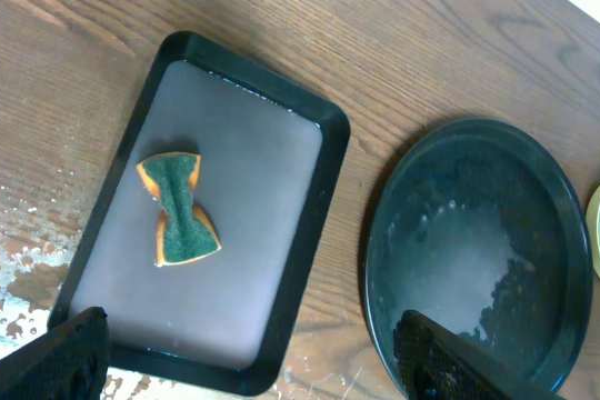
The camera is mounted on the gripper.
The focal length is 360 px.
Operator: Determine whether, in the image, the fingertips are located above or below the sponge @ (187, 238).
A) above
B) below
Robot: B
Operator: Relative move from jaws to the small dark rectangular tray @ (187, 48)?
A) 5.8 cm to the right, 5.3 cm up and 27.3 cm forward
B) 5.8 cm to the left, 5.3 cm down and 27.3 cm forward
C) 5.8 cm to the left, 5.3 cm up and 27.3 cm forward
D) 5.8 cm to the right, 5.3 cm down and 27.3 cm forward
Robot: C
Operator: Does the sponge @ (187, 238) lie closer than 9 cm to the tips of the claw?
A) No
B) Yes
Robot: A
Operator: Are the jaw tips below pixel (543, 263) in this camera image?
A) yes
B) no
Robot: A
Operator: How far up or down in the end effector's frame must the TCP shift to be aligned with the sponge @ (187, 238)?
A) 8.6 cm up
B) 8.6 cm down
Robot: B
